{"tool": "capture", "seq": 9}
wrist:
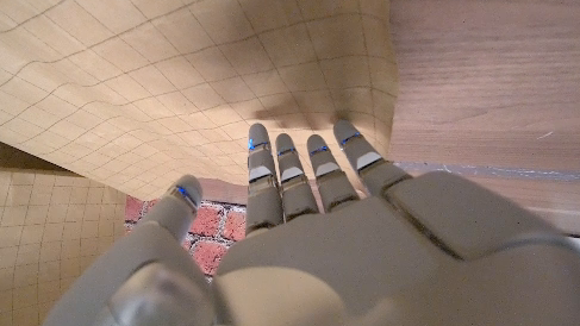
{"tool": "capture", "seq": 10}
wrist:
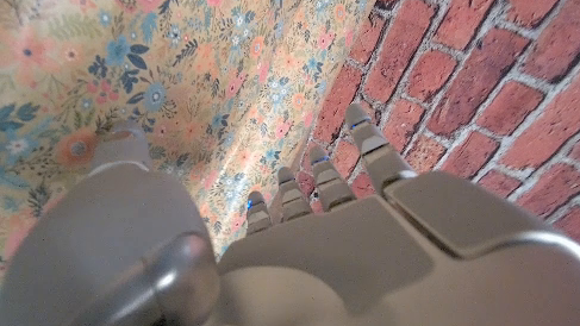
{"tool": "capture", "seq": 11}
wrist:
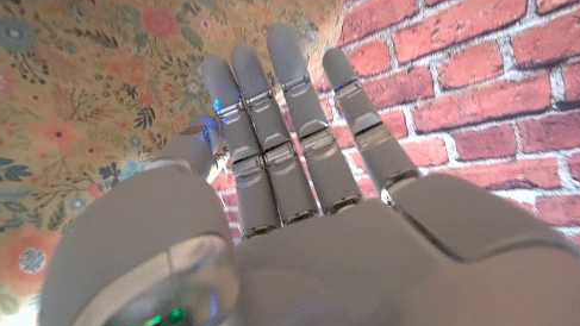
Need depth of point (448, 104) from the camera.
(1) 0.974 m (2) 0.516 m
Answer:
2
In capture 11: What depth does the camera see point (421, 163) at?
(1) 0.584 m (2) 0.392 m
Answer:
1
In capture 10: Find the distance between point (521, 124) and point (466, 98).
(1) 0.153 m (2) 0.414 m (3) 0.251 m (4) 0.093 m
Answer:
4
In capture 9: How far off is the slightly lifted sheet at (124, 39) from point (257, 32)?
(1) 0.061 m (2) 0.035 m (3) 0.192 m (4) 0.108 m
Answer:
1
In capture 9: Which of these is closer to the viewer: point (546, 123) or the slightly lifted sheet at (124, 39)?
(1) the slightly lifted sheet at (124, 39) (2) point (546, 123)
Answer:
1
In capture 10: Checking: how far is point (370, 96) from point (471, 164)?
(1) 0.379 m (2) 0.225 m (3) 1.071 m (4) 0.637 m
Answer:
2
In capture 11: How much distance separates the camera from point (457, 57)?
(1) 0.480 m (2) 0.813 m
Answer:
1
